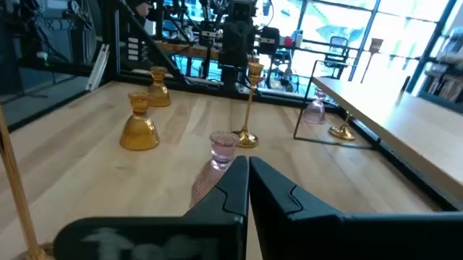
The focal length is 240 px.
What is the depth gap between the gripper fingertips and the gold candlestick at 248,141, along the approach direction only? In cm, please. 34.1 cm
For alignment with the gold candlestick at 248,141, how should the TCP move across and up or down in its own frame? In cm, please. right 2.6 cm and down 13.7 cm
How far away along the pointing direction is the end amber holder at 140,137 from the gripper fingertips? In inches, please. 10.8 in
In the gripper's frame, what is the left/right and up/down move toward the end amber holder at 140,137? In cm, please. left 16.4 cm and down 10.0 cm
